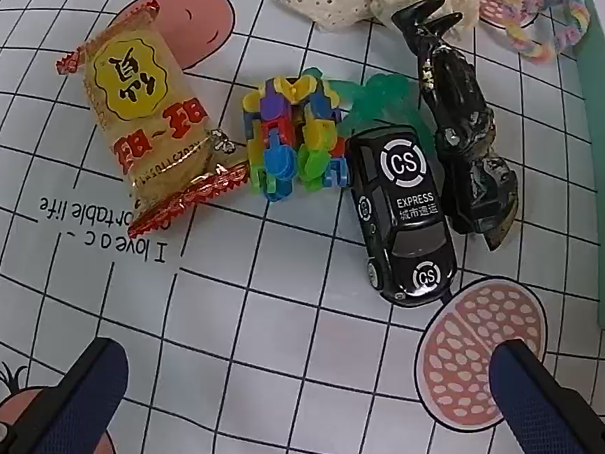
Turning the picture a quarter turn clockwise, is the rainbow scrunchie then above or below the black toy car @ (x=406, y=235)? below
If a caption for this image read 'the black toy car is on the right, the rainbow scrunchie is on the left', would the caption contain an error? yes
